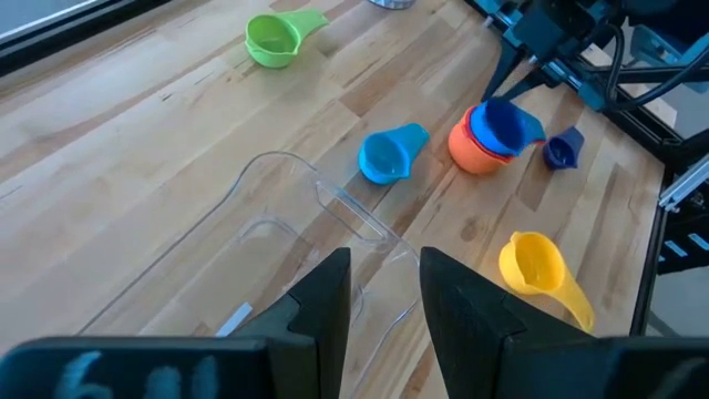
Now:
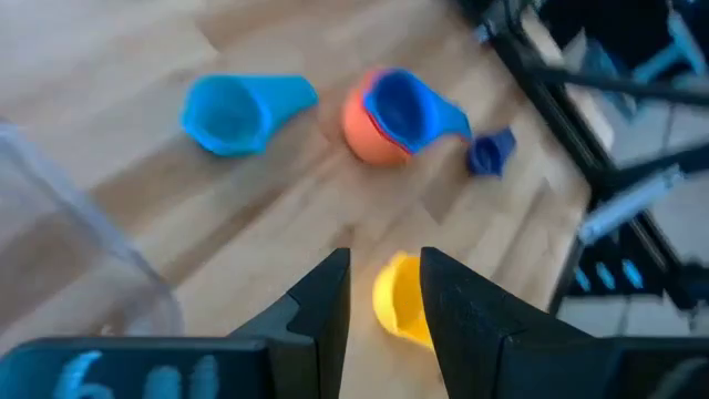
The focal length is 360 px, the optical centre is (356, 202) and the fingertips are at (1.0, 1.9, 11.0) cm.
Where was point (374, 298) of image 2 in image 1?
[501, 265]
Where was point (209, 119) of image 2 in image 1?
[374, 162]
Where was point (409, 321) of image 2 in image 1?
[533, 279]
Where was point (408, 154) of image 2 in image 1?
[506, 162]
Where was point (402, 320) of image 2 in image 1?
[528, 279]
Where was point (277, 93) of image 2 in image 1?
[407, 138]
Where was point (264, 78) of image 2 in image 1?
[396, 129]
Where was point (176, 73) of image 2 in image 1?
[343, 138]
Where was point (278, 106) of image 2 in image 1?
[410, 147]
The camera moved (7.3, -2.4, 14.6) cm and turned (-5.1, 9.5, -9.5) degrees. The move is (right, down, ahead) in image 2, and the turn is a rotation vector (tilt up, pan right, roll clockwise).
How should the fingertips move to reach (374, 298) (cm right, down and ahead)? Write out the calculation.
Match in image 1: (501, 265)
Lens distortion: small
Without the rotation = (501, 265) rotated by (5.1, -9.5, 9.5) degrees = (425, 247)
Shift in x = 425 - 374 = 51 px
Pixels from centre = 425 - 356 = 69 px
Depth = (focal length * move right - pixels from centre * move ahead) / shift = (360 * 7.3 - 69 * 14.6) / 51 = (2628 - 1007.4) / 51 = 1620.6 / 51 = 31.8 cm
Right of the camera = (x - centre x) * depth / focal length = (374 - 356) * 31.8 / 360 = 1.6 cm
Down from the camera = (y - centre y) * depth / focal length = (298 - 202) * 31.8 / 360 = 8.5 cm
From the fingertips = (right, down, depth) - fingertips = (1.6, 8.5, 31.8) - (1.0, 1.9, 11.0) = (0.6, 6.6, 20.8) cm
Would the fingertips close on that exact spot? no
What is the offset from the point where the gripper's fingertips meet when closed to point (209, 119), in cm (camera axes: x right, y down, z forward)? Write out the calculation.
Match in image 1: (374, 162)
Lens distortion: small
Without the rotation = (374, 162) rotated by (5.1, -9.5, 9.5) degrees = (323, 128)
Shift in x = 323 - 209 = 114 px
Pixels from centre = 323 - 356 = -33 px
Depth = (focal length * move right - pixels from centre * move ahead) / shift = (360 * 7.3 - (-33) * 14.6) / 114 = (2628 - (-481.8)) / 114 = 3109.8 / 114 = 27.3 cm
Right of the camera = (x - centre x) * depth / focal length = (209 - 356) * 27.3 / 360 = -11.1 cm
Down from the camera = (y - centre y) * depth / focal length = (119 - 202) * 27.3 / 360 = -6.3 cm
From the fingertips = (right, down, depth) - fingertips = (-11.1, -6.3, 27.3) - (1.0, 1.9, 11.0) = (-12.1, -8.2, 16.3) cm
Would the fingertips close on that exact spot? no
